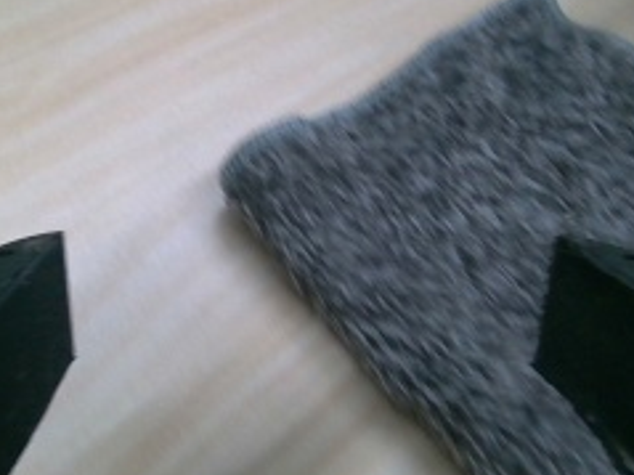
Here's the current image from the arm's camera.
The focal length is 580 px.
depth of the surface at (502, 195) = 0.17 metres
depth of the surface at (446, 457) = 0.14 metres
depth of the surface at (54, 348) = 0.09 metres
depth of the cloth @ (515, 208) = 0.17 metres
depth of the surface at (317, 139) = 0.16 metres
